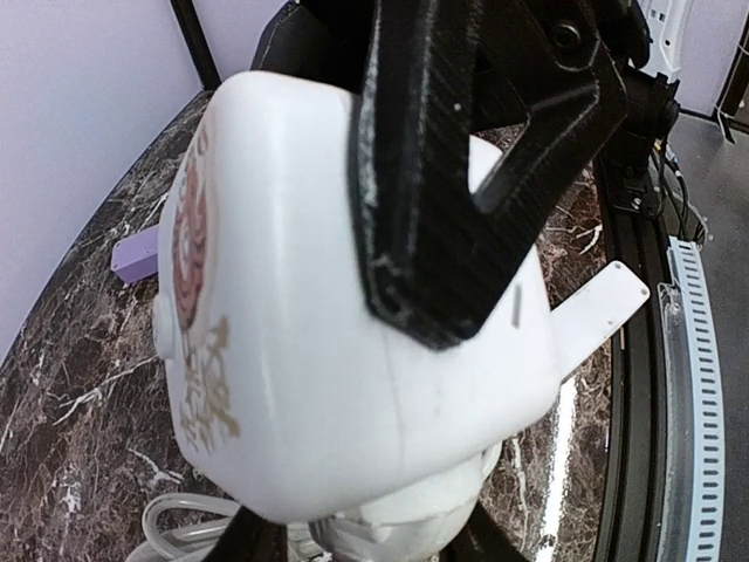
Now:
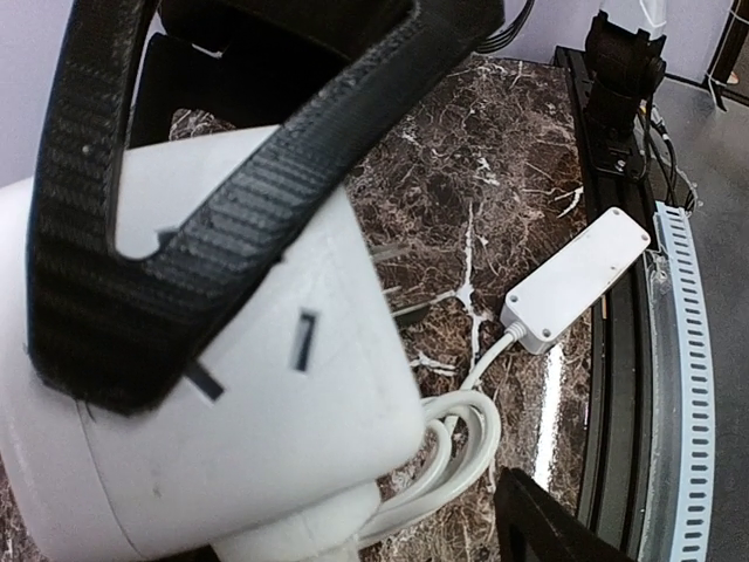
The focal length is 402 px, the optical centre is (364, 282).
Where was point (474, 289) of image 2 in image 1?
hidden
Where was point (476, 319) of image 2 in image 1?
hidden
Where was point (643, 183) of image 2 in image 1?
[657, 219]
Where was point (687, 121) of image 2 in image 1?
[698, 155]
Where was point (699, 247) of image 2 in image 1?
[709, 279]
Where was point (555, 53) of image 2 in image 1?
hidden
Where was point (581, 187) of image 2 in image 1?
[600, 225]
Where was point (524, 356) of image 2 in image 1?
hidden
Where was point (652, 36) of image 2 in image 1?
[669, 80]
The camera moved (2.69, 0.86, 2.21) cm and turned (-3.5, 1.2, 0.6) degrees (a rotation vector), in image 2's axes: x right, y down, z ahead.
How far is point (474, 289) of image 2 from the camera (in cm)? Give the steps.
In image 1: hidden, so can't triangulate
Estimated depth: about 32.6 cm
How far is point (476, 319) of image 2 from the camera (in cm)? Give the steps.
In image 1: hidden, so can't triangulate
Estimated depth: about 31.3 cm
